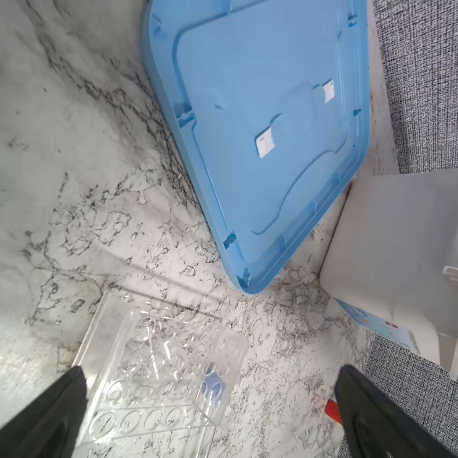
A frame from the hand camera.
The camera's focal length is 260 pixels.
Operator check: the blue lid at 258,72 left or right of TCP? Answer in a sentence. To grasp the blue lid at 258,72, the jaws have to slide right.
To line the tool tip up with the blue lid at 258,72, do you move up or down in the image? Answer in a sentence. In the camera picture, the jaws need to travel toward the blue lid at 258,72 by going up.
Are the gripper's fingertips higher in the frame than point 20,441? Yes.
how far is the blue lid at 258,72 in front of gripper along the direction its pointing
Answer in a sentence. The remaining forward travel before the fingers are even with the blue lid at 258,72 is 20.4 centimetres.
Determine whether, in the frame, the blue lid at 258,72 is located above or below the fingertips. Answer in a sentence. In the frame, the blue lid at 258,72 is above the fingertips.
